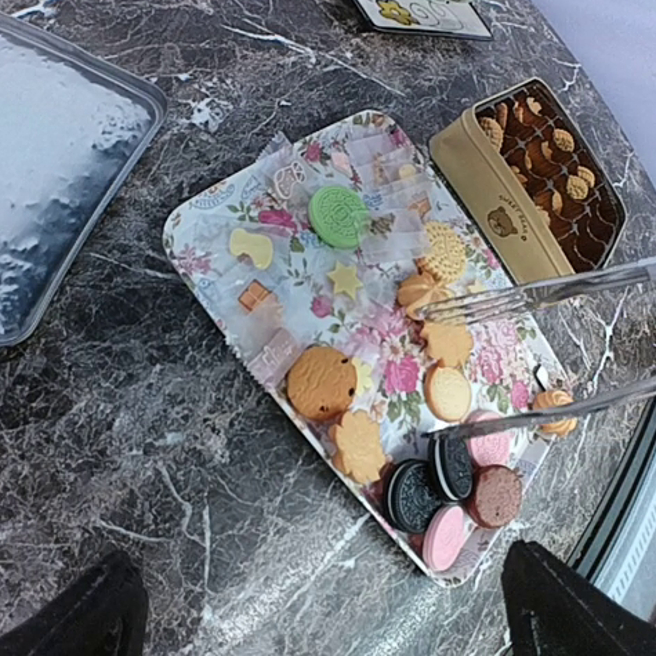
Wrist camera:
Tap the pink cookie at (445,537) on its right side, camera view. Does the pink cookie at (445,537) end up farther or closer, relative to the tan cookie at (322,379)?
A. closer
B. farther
A.
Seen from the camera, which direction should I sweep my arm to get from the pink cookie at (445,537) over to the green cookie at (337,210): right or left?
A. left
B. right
A.
